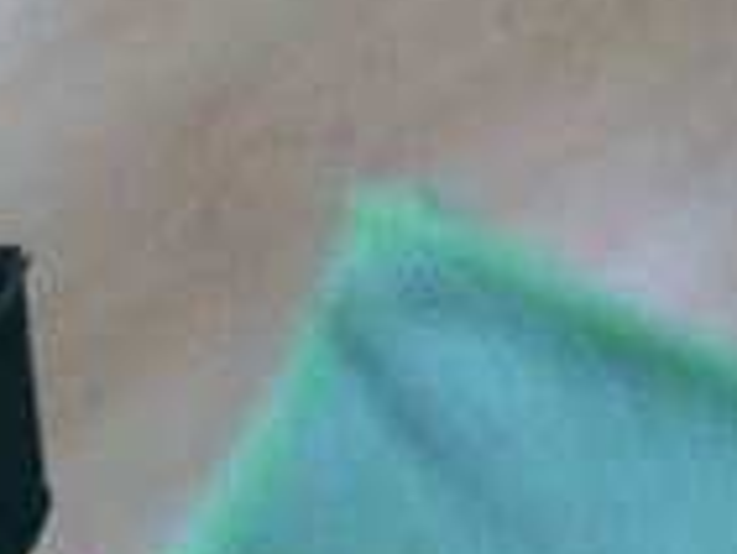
How much distance separates the camera from the spot at [603, 378] in centimeters? Tell me briefly.
Answer:
Around 17.0 centimeters.
Out of the spot at [483, 33] and the spot at [718, 483], which one is the farther away? Answer in a sentence.
Answer:
The spot at [483, 33] is more distant.
What's the straight distance from the spot at [718, 483] over to the spot at [227, 201] in centimeters? Tell me briefly.
Answer:
8.8 centimeters or so.
Estimate depth: the spot at [352, 290]. Report lengths in centimeters. Tell me briefly.
Answer:
Somewhere near 17.8 centimeters.
From where this photo was taken, how far away is the spot at [227, 201] in centimeters? Answer in a sentence.
Answer:
It's roughly 18.7 centimeters from the lens.
What distance is the spot at [525, 143] from the camera at in centimeters? Answer in a sentence.
Answer:
That's 19.4 centimeters.
How far is the spot at [650, 101] to the spot at [603, 378] in centimeters? Tell me briefly.
Answer:
About 5.7 centimeters apart.
the depth at the spot at [650, 101] in centimeters? Tell me briefly.
Answer:
Somewhere near 20.0 centimeters.
